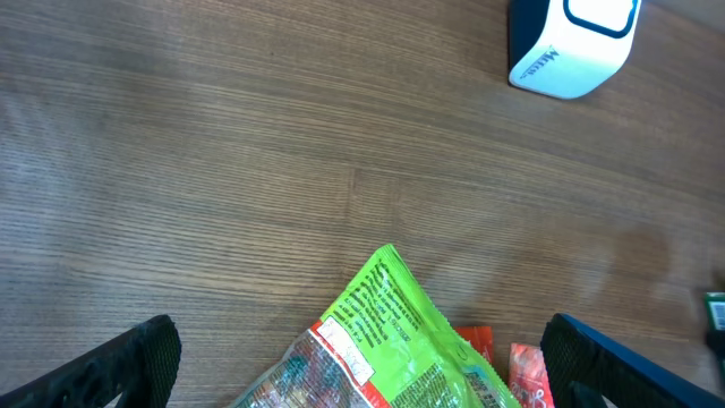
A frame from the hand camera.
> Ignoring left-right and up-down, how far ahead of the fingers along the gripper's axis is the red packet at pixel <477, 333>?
~0.131 m.
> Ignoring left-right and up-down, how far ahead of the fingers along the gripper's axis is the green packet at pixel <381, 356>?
~0.092 m.
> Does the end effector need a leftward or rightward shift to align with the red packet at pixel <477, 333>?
Right.
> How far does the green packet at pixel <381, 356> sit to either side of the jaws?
Right by 0.011 m.
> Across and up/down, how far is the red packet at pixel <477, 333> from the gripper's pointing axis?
Right by 0.084 m, down by 0.132 m.
